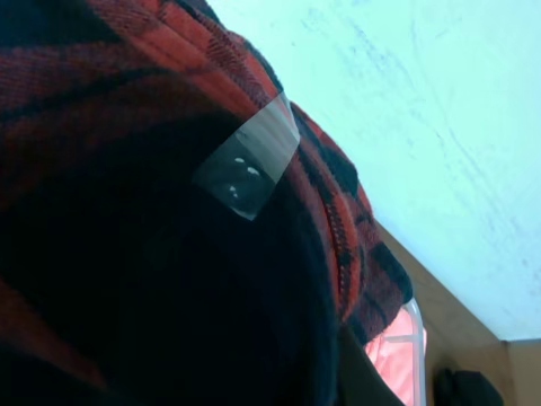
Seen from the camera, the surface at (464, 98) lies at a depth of 394 millimetres.
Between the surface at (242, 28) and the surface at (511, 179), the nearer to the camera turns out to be the surface at (242, 28).
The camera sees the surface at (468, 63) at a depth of 365 millimetres.
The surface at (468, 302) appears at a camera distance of 695 millimetres.
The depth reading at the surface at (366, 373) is 62 millimetres.
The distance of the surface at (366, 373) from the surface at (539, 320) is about 820 millimetres.
